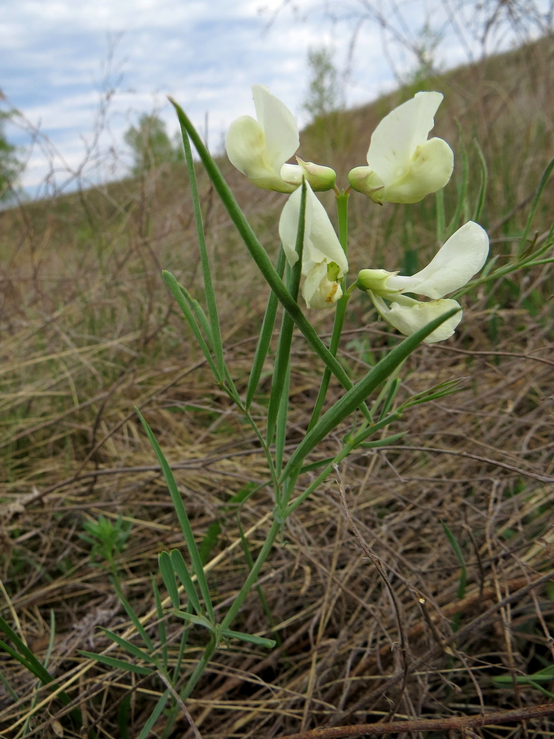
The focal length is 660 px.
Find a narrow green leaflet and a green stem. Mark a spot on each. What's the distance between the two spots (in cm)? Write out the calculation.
Narrow green leaflet: pixel (260, 250), depth: about 11.8 cm
Green stem: pixel (337, 314), depth: about 14.1 cm
Offset across the image: about 1.9 cm
Depth offset = 14.1 - 11.8 = 2.3 cm
Total distance = sqrt(offset across the image^2 + depth offset^2) = sqrt(1.9^2 + 2.3^2) = 3.0 cm
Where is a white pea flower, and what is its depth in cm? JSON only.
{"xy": [428, 284], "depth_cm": 13.5}
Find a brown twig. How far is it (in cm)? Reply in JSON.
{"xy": [388, 584], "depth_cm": 14.9}
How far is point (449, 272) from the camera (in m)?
0.135
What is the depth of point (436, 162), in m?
0.133
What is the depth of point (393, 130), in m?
0.134
